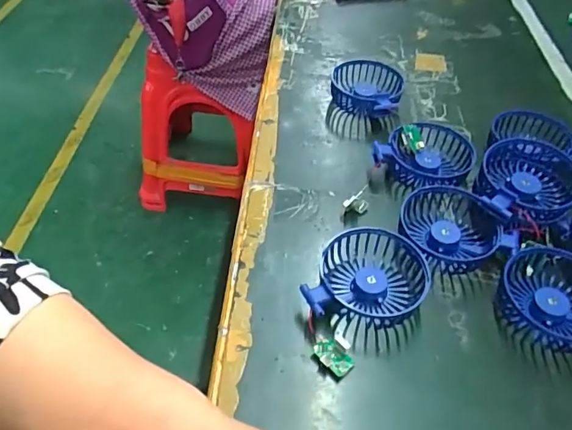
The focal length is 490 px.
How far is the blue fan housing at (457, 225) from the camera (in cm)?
45.6
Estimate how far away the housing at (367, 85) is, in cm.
61.0
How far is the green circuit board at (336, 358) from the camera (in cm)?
37.3
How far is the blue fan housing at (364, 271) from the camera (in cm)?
41.2
